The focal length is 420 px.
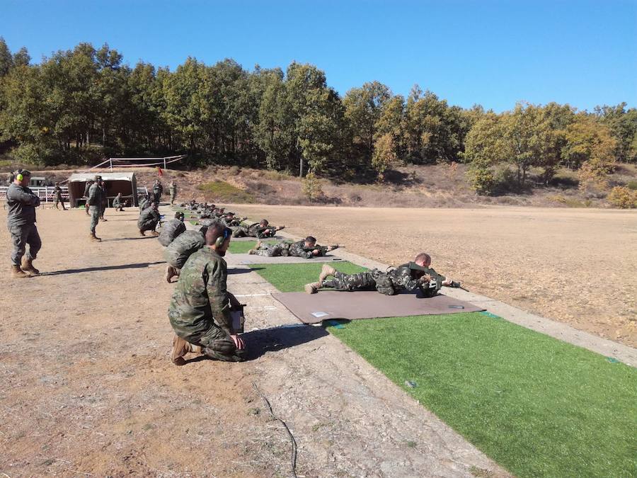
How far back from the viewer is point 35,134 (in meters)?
45.3

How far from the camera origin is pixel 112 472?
272 centimetres

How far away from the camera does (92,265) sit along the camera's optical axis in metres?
10.0

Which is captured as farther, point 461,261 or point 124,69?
point 124,69

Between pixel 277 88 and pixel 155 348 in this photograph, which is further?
pixel 277 88

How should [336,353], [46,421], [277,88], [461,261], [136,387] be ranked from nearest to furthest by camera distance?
[46,421] < [136,387] < [336,353] < [461,261] < [277,88]

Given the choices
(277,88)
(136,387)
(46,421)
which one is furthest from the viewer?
(277,88)

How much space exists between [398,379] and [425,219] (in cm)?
2617

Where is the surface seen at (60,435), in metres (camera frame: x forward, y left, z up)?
(3.11, 1.89, -1.44)

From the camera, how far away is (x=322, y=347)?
4.94 m

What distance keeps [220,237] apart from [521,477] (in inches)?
123

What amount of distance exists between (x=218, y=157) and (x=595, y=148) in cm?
5602

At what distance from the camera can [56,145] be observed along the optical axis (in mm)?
47438

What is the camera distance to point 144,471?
274 cm

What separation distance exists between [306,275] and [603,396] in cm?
594

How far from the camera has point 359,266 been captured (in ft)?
33.2

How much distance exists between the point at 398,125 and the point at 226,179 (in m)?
34.0

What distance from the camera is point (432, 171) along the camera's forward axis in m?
68.8

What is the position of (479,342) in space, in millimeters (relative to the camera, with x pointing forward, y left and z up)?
(5125, -1945, -1248)

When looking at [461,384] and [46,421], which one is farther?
[461,384]

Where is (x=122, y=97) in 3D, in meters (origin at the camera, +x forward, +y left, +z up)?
(53.62, 24.73, 17.89)

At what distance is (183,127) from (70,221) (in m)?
37.5

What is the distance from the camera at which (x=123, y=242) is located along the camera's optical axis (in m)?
13.8
